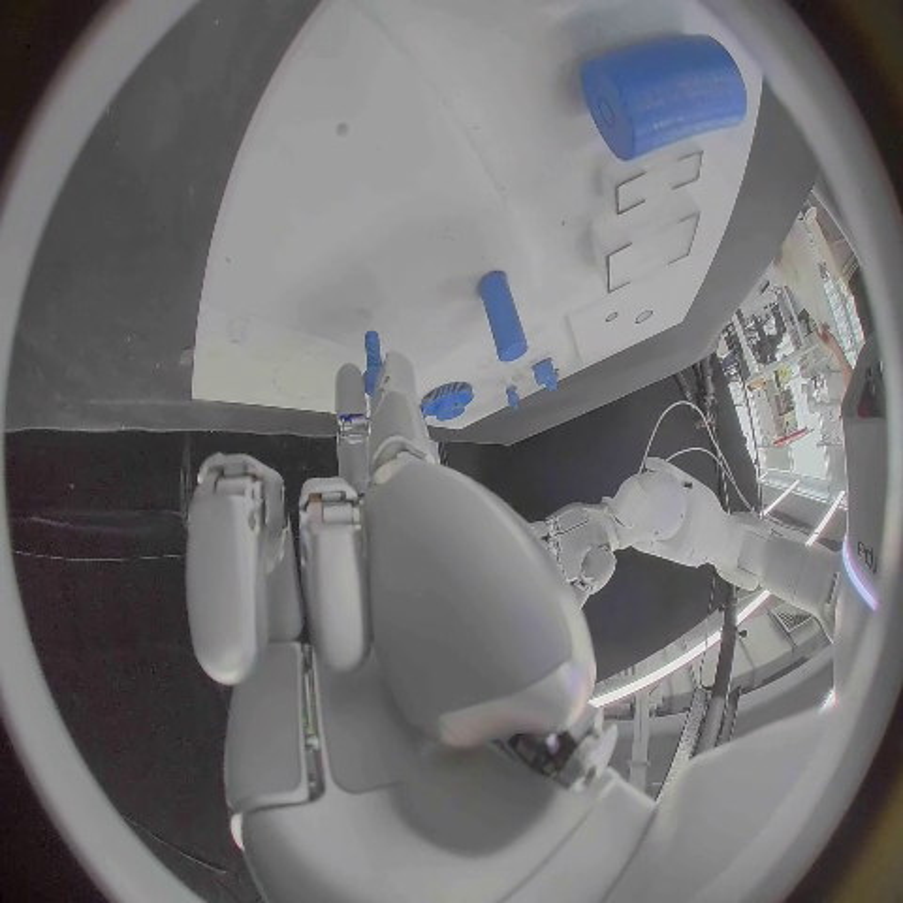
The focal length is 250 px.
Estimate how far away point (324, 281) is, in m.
0.10
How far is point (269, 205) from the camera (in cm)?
6.2
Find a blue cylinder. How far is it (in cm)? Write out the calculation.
Pixel: (499, 305)
Edges: (489, 274), (515, 359)
Size in the image = sqrt((515 - 489)^2 + (359 - 274)^2) = 89 px
Physical size: about 4.1 cm
Depth = focal length * physical size / size in the image = 250 * 4.1 / 89 = 11.5 cm
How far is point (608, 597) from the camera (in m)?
0.79
